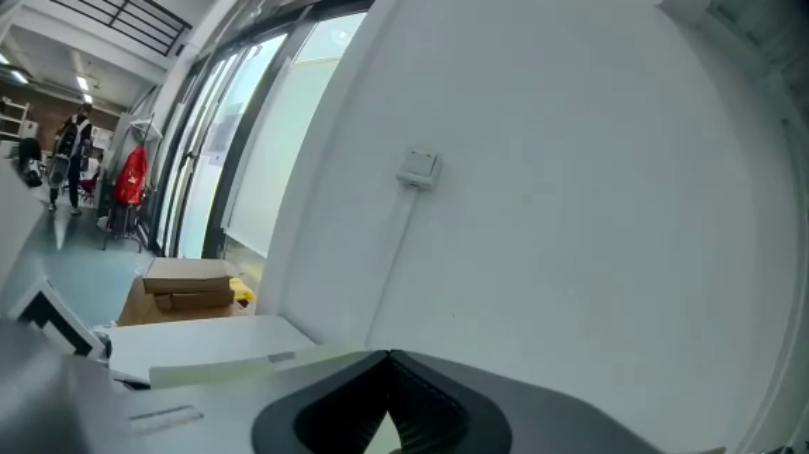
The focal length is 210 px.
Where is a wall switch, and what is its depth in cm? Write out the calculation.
Pixel: (419, 169)
Opposite edges: (402, 164), (438, 173)
Apparent size = sqrt((438 - 402)^2 + (173 - 164)^2) = 37 px
True size: about 8.3 cm
Depth = focal length * true size / apparent size = 210 * 8.3 / 37 = 47.1 cm
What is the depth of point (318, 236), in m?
0.565
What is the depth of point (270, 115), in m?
1.143
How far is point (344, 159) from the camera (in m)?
0.553
